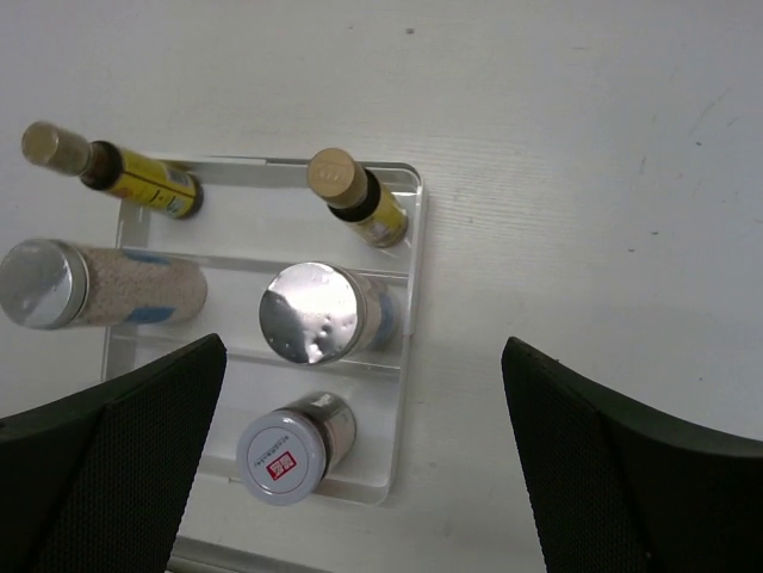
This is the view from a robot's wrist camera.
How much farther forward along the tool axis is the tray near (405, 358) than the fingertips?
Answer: 11.9 centimeters
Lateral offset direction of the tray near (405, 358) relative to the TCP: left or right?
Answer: right
